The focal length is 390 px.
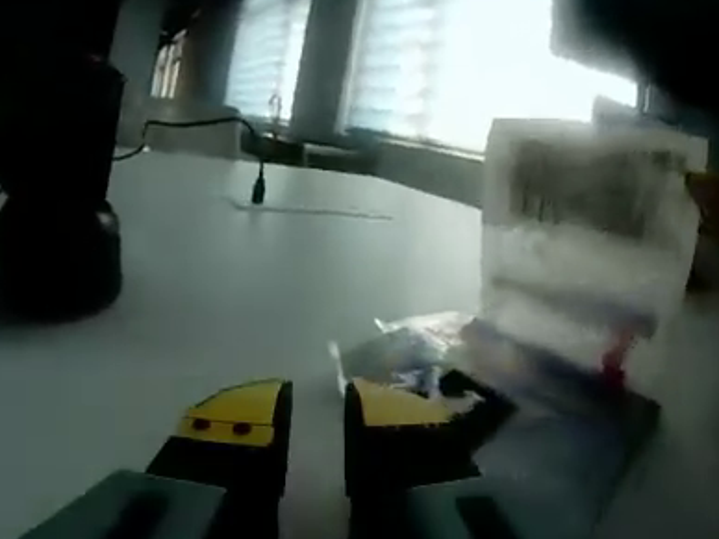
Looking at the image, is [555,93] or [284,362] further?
[555,93]

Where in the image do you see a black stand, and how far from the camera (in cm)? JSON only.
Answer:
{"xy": [56, 210], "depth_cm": 16.0}

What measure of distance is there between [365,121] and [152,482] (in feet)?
7.808

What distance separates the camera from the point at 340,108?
2426 mm

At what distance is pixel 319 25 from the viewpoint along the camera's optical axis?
254.1 centimetres

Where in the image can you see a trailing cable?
(258, 188)

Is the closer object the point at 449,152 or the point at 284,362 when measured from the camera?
the point at 284,362

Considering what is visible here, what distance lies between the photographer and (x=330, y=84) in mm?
2492

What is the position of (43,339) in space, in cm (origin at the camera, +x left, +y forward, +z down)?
(17.9, 17.0, 4.8)

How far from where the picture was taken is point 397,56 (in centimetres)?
197.9

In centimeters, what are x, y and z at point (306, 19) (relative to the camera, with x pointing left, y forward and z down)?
(37.3, 264.2, -198.8)

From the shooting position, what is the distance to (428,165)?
6.205 ft

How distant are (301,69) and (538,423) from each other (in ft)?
10.303

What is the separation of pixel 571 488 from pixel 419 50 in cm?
213.0

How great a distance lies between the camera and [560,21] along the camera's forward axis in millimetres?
730

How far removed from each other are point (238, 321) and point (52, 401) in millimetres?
135

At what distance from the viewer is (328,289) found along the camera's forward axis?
330 millimetres

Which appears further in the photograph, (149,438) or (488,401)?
(488,401)

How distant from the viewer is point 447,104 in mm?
1748
